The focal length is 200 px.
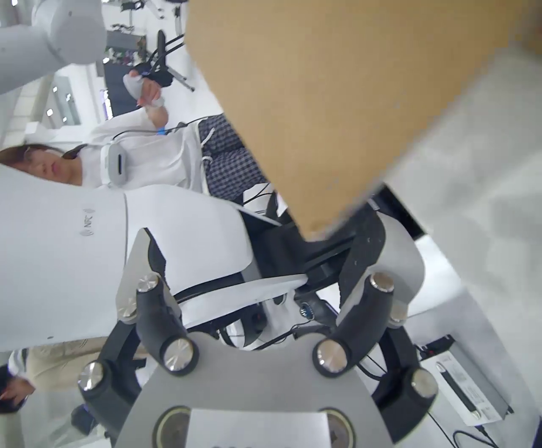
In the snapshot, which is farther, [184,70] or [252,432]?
[184,70]

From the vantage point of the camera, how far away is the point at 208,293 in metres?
0.307

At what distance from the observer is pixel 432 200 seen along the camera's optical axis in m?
0.188

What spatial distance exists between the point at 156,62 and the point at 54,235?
2.859 meters

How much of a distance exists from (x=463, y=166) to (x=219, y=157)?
0.770 meters

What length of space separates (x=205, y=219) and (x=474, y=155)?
32.7 centimetres

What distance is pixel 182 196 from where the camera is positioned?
33.0 centimetres

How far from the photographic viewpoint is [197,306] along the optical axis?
0.300m

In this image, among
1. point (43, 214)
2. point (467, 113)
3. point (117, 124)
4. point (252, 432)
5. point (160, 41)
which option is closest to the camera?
point (252, 432)

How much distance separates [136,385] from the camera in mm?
64

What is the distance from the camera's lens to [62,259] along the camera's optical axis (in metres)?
0.203

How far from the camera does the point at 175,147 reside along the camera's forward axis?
2.617 feet

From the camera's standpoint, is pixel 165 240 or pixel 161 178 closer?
pixel 165 240

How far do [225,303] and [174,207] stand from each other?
17.4cm

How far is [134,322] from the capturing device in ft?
0.256

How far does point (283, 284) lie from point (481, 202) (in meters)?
0.371

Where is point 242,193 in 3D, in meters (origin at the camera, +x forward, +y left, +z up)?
(0.881, 0.094, 0.092)

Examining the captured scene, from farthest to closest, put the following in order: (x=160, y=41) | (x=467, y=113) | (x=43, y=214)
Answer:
(x=160, y=41), (x=43, y=214), (x=467, y=113)

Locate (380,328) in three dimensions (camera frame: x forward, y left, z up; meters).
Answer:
(0.063, -0.038, -0.037)

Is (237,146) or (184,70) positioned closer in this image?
(237,146)

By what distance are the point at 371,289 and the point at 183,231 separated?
0.265 metres

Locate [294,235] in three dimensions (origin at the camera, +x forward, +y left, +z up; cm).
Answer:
(63.2, -9.3, -6.5)

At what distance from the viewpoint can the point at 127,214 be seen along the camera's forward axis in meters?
0.262
